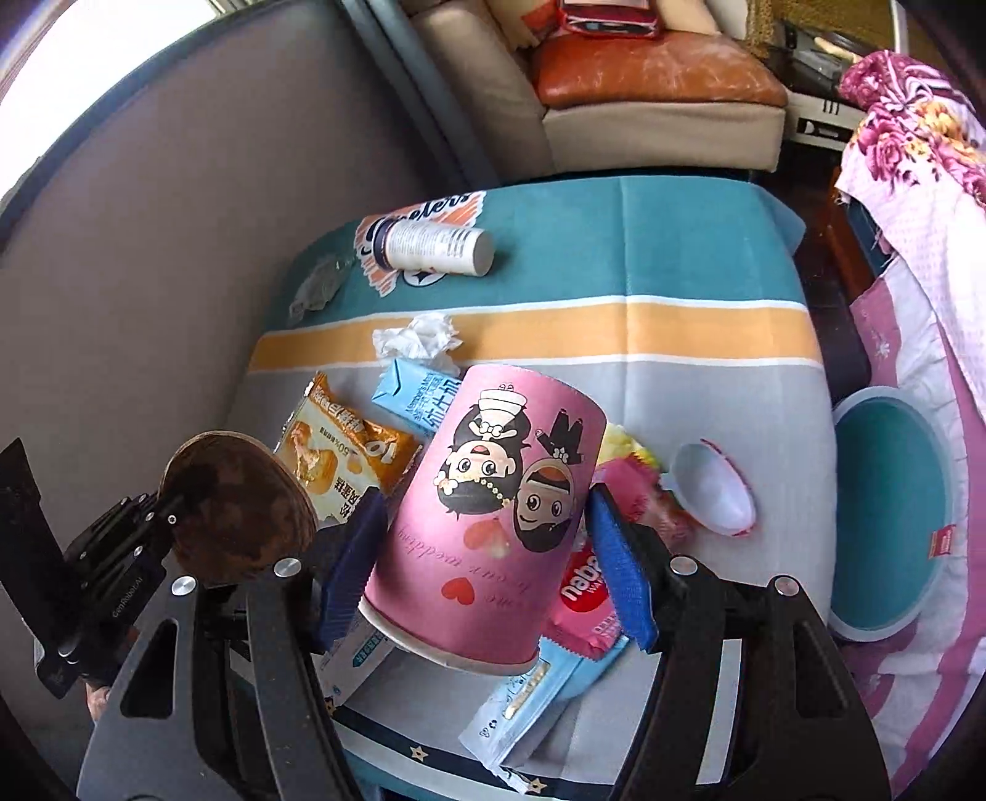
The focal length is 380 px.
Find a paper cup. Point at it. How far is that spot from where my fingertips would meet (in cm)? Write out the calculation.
Where the fingertips would meet: pixel (490, 501), depth ≈ 12.9 cm
Paper cup: pixel (493, 512), depth ≈ 9.4 cm
Forward = object depth - fingertip depth = 9.4 - 12.9 = -3.5 cm
Right of the fingertips ≈ 0.0 cm
Down from the fingertips ≈ -0.7 cm
Total distance = sqrt(forward^2 + right^2 + down^2) = sqrt((-3.5)^2 + 0.0^2 + (-0.7)^2) = 3.6 cm
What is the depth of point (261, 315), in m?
0.488
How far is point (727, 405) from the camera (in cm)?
21.9
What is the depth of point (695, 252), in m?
0.269
